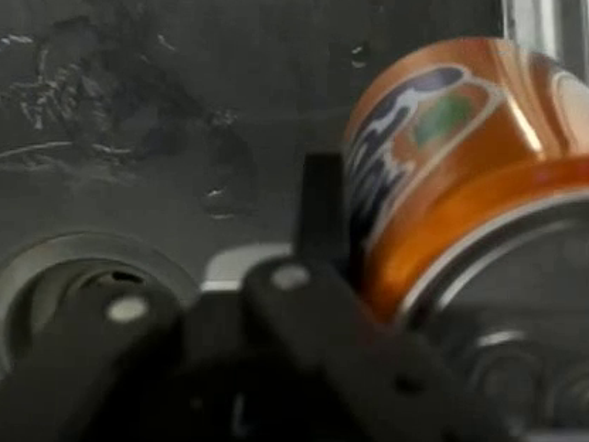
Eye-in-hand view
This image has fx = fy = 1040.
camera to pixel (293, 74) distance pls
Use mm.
405 mm
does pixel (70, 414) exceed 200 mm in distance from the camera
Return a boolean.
false
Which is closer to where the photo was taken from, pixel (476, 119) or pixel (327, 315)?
pixel (327, 315)
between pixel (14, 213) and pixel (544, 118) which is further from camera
pixel (14, 213)
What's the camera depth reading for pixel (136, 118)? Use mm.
418 mm
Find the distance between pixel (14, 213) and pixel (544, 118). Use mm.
328 mm
